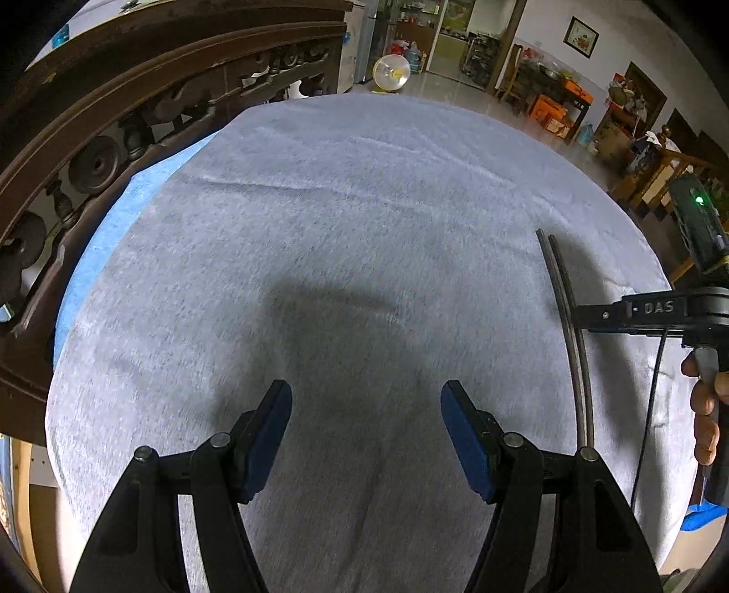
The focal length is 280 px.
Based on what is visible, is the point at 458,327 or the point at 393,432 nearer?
the point at 393,432

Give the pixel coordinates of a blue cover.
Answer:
(114, 214)

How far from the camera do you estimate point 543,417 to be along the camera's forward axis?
141mm

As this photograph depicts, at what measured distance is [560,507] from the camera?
5.3 centimetres

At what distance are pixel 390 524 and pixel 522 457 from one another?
0.083m

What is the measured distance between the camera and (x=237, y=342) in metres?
0.143

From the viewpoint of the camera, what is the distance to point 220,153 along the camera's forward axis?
9.00 inches

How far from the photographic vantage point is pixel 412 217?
204 millimetres

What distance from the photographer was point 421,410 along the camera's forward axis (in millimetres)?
138

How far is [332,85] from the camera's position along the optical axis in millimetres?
624

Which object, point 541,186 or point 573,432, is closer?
point 573,432

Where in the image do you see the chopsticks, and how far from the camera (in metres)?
[575, 360], 0.164 metres

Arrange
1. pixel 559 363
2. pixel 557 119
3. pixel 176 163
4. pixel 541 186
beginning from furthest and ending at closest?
pixel 557 119, pixel 541 186, pixel 176 163, pixel 559 363

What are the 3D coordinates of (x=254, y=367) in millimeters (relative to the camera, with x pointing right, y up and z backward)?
(-56, -28, -138)

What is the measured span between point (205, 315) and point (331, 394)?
88mm

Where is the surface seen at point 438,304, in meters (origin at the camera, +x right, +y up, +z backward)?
(0.048, 0.006, -0.169)

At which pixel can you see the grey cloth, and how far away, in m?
[364,228], 0.192 m

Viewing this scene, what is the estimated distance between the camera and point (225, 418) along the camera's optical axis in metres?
0.124

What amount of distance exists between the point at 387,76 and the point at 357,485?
2778 millimetres

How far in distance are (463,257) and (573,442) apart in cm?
15.8

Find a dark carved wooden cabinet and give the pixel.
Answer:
[91, 150]
